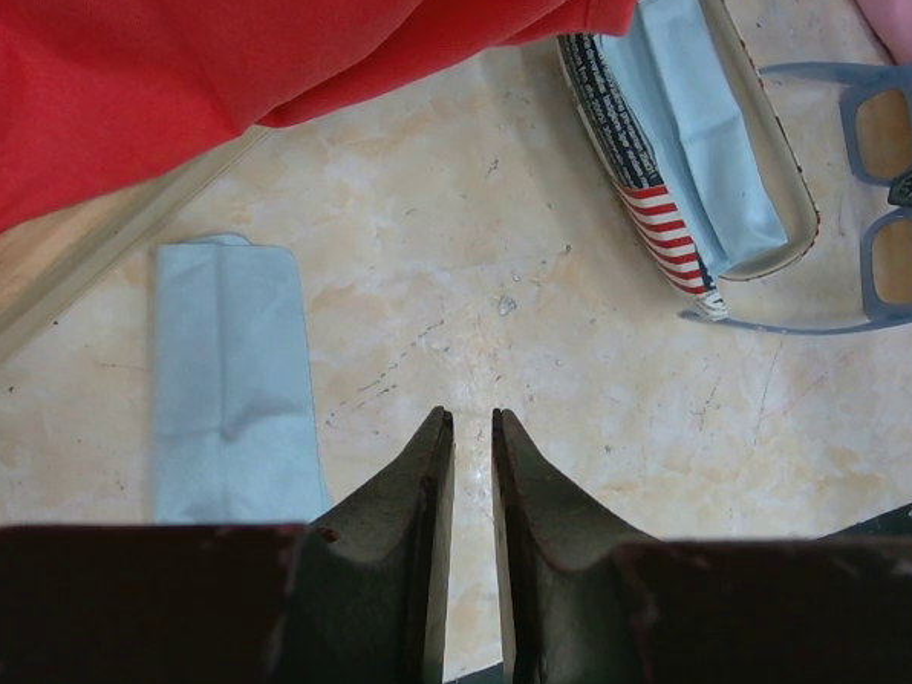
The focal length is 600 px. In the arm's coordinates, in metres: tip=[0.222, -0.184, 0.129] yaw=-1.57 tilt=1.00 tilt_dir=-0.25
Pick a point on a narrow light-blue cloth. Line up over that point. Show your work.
Narrow light-blue cloth: pixel (236, 458)
Spot straight below the gripper: (379, 414)
Error right in the picture ≈ -0.058 m
Error up in the picture ≈ -0.017 m
Picture right, in the arm's axes = (cos(yaw), sin(yaw)) = (cos(-1.57), sin(-1.57)) = (0.001, -1.000)
Picture up, in the arm's axes = (-sin(yaw), cos(yaw)) = (1.000, 0.001)
Move = error right × picture right + error up × picture up = -0.058 × (0.001, -1.000) + (-0.017) × (1.000, 0.001) = (-0.017, 0.058) m
Goal = tip + move = (0.222, -0.184) + (-0.017, 0.058) = (0.205, -0.126) m
Length of the move = √((-0.017)² + 0.058²) = 0.060 m
Already lined up (within 0.02 m)? 0.060 ≥ 0.02, so no
